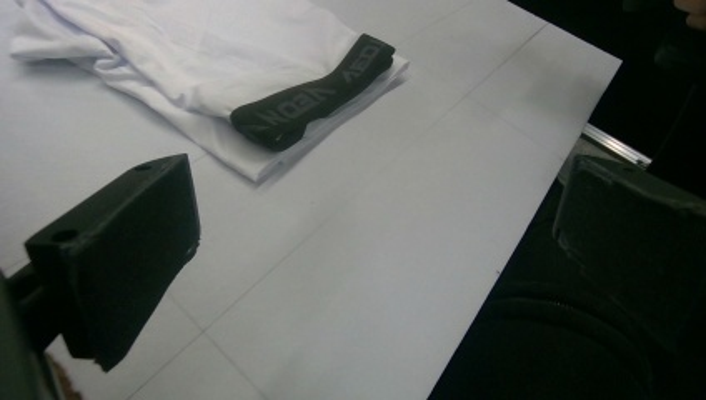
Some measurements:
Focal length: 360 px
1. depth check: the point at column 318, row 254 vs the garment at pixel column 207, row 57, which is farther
The garment at pixel column 207, row 57 is more distant.
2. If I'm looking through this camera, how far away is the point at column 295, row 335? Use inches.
Roughly 7.5 in from the viewpoint.
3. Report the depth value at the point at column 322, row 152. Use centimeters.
Maybe 26.8 cm.
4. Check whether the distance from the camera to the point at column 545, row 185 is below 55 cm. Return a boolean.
true
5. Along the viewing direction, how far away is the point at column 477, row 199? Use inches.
10.8 in from the camera.
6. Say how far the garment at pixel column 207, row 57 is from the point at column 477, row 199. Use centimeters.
About 23.8 cm apart.
